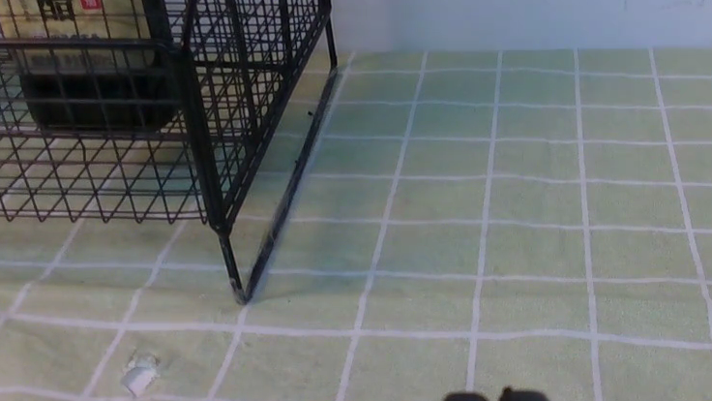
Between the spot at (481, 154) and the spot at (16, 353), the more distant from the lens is the spot at (481, 154).
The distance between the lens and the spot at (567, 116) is 19.9 inches.
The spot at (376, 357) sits 14.1 inches from the camera.
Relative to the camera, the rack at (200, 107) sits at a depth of 13.5 inches.
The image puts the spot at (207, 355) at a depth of 14.5 inches.
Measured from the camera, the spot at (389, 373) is 13.8 inches away.
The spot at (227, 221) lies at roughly 14.9 inches from the camera.
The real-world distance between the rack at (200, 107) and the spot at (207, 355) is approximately 4.0 inches.
